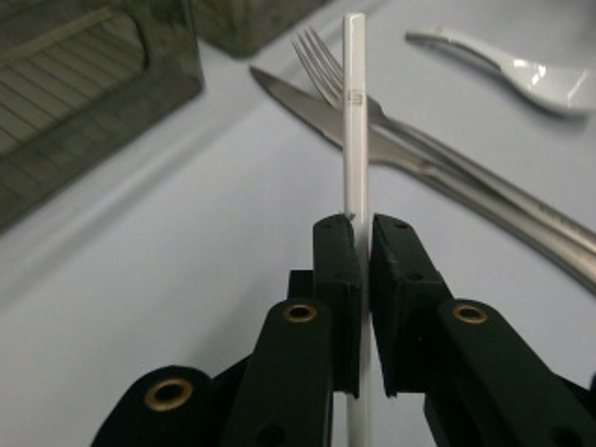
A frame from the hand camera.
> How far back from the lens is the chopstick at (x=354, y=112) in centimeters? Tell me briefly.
Somewhere near 10 centimetres.
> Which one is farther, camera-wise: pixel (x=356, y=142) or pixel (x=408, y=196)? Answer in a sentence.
Pixel (x=408, y=196) is the farther one.
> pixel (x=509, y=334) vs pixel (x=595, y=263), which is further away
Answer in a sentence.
It would be pixel (x=595, y=263).
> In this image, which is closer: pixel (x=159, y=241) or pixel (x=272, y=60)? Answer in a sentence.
That's pixel (x=159, y=241).
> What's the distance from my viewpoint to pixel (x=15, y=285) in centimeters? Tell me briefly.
17 centimetres from the camera.
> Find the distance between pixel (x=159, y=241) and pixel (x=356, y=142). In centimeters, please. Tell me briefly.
Straight line: 11 centimetres.
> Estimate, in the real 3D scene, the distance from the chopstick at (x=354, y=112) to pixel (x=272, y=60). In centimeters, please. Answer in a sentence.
That's roughly 17 centimetres.
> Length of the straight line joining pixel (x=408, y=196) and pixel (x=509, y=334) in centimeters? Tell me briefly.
~14 centimetres
